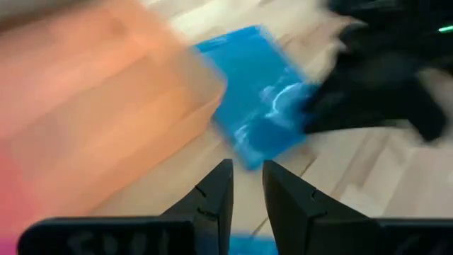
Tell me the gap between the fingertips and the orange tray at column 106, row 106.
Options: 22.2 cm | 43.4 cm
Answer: 22.2 cm
